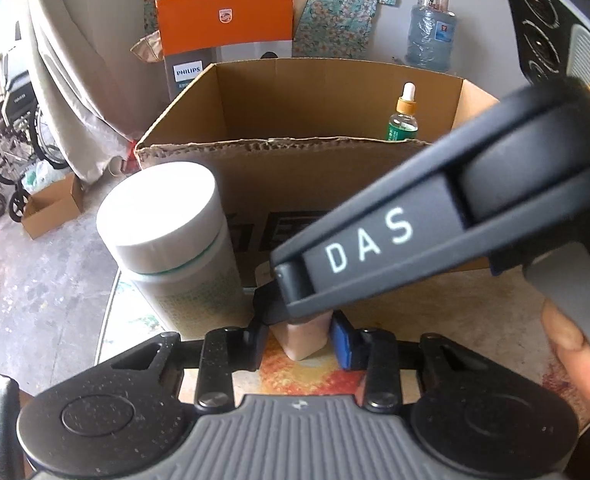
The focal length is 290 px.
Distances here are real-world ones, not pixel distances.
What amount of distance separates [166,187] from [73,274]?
0.987 meters

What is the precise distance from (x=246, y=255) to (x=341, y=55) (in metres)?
1.614

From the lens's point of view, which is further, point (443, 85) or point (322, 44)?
point (322, 44)

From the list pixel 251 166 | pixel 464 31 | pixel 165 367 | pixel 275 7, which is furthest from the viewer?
pixel 464 31

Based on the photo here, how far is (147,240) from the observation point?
0.090 metres

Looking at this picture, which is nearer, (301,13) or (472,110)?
(472,110)

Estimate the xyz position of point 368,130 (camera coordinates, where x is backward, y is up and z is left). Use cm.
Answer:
(-33.5, 13.7, -9.1)

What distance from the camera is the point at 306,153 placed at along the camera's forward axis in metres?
0.125

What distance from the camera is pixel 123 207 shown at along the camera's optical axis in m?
0.097

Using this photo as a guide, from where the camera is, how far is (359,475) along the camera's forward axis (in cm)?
3.8

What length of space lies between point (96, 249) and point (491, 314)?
3.585 ft

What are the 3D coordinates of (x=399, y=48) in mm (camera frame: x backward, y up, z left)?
(-1317, 1115, -597)

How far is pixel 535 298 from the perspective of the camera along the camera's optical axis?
0.585 feet

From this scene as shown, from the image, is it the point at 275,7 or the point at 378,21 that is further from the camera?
the point at 378,21

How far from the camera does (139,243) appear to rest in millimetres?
90

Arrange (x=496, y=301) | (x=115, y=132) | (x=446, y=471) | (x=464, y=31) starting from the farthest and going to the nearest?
(x=464, y=31) → (x=115, y=132) → (x=496, y=301) → (x=446, y=471)

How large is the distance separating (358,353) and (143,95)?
1.531 metres

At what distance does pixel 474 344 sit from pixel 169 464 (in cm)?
19.1

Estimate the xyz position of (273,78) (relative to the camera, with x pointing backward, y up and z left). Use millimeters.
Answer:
(-285, 180, 25)

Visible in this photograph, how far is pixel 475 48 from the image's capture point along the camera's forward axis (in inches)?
48.36

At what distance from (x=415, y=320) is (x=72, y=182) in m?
1.366

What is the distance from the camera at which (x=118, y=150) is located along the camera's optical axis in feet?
3.510

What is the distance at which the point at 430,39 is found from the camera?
108.2 cm
